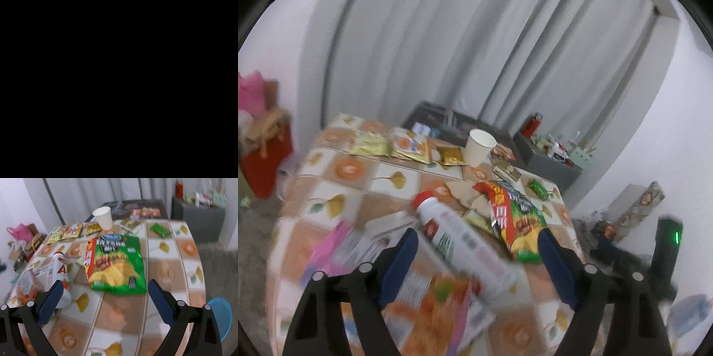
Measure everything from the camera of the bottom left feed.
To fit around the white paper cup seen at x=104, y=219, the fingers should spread 6.6 centimeters.
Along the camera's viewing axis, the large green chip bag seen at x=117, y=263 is 24.7 centimeters out.
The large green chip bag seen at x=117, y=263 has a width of 15.0 centimeters.
